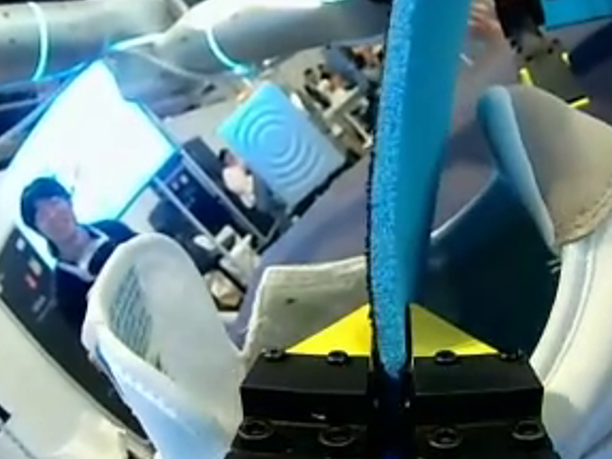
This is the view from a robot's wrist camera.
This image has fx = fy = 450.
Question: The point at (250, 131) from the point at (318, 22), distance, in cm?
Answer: Looks like 296.7cm.

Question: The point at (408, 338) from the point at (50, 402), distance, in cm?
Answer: Looks like 316.8cm.

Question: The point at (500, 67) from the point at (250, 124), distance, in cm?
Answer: Looks like 283.8cm.

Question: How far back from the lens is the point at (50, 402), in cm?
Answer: Approximately 247.2cm.

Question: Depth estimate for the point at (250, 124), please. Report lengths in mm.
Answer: About 3289mm.

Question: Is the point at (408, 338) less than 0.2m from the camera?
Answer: Yes

